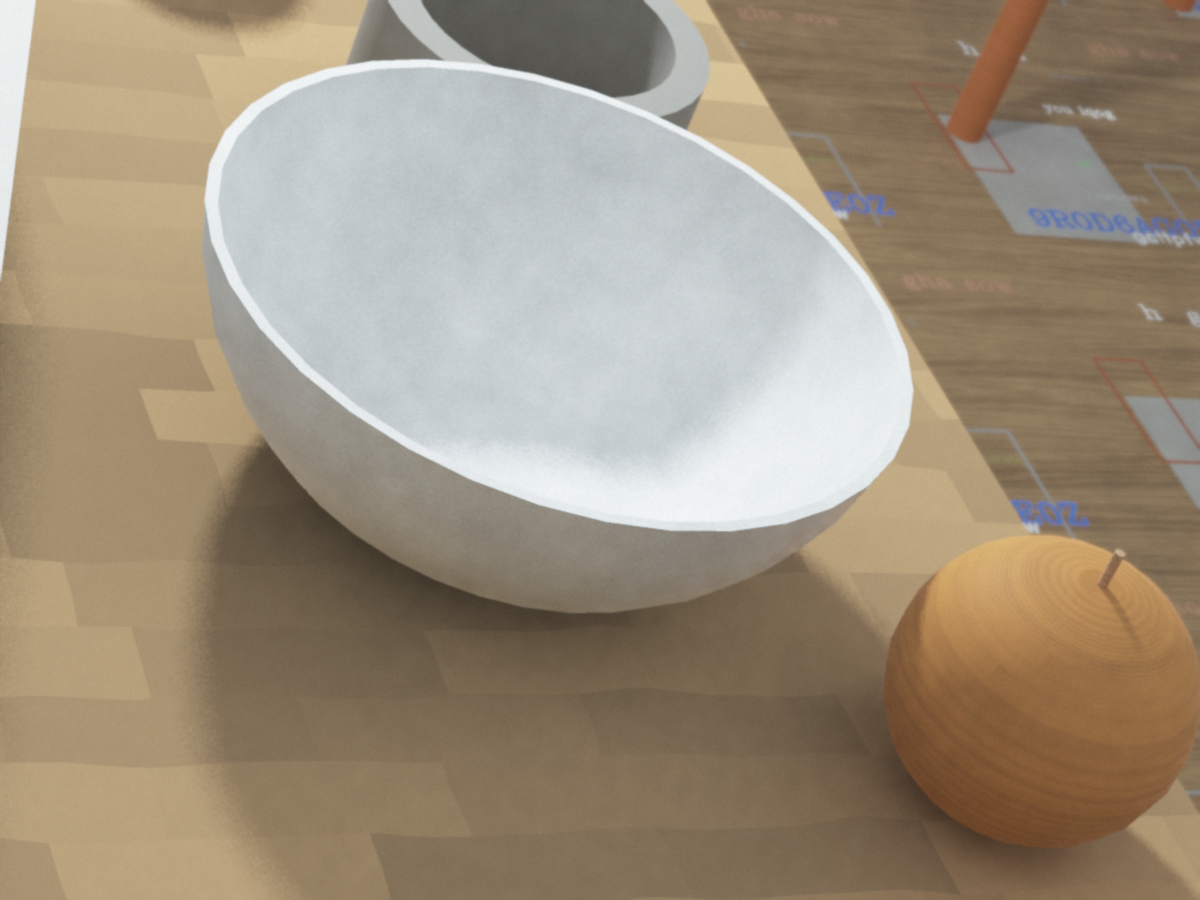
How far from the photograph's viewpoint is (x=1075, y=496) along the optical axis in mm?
2112

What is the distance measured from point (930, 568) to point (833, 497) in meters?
0.113

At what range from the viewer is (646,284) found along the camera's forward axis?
0.864 m

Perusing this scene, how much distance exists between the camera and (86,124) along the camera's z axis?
88.8 centimetres

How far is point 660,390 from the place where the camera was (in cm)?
85.6

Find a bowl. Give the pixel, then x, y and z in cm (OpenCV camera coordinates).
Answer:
[542,335], at (-1.5, -3.0, 86.2)

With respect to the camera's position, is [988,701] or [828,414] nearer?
[988,701]

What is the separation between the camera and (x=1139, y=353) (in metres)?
2.274

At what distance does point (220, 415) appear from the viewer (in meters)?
0.811

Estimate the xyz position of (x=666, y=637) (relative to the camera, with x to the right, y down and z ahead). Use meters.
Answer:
(0.016, 0.045, 0.803)

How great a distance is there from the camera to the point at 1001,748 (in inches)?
29.36

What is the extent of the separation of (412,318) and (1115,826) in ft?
0.735

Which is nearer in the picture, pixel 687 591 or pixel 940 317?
pixel 687 591

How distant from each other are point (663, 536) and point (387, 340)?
0.477 ft

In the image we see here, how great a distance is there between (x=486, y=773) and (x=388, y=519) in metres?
0.062

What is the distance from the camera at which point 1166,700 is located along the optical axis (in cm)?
75.1

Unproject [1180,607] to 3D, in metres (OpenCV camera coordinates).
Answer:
(0.361, 0.098, 2.056)

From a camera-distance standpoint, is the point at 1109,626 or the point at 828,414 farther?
the point at 828,414
